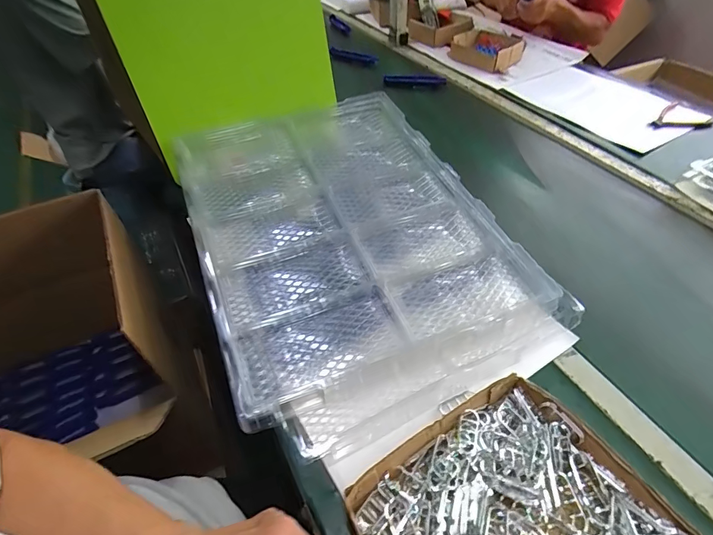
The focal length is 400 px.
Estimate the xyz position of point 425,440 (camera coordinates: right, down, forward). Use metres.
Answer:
(0.075, 0.187, 0.437)

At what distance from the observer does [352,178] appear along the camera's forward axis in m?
0.712

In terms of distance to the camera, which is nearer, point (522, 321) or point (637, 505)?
point (637, 505)

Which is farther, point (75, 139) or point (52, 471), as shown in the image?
point (75, 139)

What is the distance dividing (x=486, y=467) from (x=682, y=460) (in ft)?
0.736

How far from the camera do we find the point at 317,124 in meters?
0.818

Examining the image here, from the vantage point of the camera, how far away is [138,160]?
4.402 feet

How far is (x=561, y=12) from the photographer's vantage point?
1190mm

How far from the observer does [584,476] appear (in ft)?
1.380

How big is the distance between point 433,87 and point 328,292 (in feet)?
2.736

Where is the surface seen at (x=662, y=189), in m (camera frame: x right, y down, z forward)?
(0.591, -0.150, 0.777)

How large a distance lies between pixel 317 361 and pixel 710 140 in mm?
997

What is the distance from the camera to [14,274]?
2.648ft

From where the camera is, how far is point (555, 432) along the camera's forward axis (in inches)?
17.69

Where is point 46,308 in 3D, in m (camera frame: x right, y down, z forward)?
(-0.658, 0.088, 0.855)

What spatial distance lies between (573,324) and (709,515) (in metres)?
0.236

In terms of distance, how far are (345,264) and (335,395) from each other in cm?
18.8

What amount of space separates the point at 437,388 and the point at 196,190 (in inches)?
20.63

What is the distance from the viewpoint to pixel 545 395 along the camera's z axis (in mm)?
463

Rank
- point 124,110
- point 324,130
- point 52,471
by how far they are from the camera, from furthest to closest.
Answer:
point 124,110 → point 324,130 → point 52,471

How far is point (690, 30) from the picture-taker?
1545 mm

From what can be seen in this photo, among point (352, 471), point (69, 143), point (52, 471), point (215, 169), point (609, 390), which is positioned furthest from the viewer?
point (69, 143)

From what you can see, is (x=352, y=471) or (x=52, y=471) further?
(x=352, y=471)
